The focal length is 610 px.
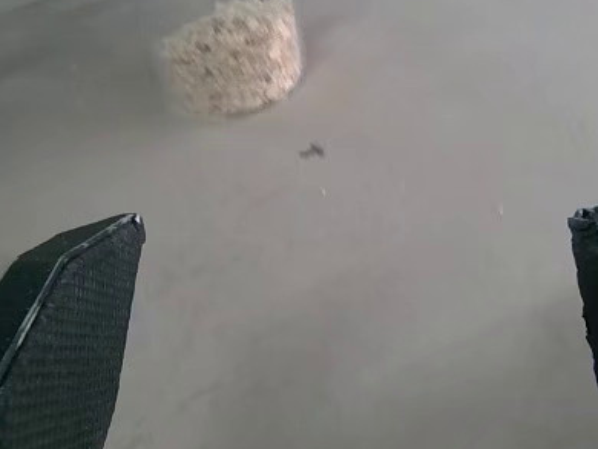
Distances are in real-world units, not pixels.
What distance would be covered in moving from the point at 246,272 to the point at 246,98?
0.292 feet

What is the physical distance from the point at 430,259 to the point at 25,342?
122mm

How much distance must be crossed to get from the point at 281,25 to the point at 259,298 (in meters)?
0.115

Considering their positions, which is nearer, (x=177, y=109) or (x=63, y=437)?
(x=63, y=437)

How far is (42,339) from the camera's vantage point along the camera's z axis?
0.219 feet

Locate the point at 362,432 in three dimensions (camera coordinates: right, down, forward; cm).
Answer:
(1.4, 4.4, 13.0)

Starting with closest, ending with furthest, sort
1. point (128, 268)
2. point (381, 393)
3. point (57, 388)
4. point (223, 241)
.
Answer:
point (57, 388), point (128, 268), point (381, 393), point (223, 241)

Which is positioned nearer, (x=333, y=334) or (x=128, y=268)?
(x=128, y=268)

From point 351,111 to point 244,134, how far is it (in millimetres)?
42

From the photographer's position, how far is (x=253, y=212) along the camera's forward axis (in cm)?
19.7

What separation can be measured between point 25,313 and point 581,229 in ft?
0.266

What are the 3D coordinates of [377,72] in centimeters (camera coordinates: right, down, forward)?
(3.3, -6.3, 24.6)

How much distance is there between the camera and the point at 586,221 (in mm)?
96

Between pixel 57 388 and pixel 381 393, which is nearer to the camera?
pixel 57 388

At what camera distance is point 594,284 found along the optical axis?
0.297 ft

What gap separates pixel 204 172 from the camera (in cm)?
21.7

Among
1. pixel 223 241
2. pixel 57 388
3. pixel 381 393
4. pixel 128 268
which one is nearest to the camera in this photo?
pixel 57 388

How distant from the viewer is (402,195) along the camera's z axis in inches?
7.46

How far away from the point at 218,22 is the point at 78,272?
0.166 m

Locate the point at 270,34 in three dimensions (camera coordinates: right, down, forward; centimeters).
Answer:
(-1.1, -7.3, 22.7)

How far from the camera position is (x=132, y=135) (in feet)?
0.790

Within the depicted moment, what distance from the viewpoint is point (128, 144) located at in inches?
9.33

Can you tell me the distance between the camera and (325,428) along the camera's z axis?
13.4 cm
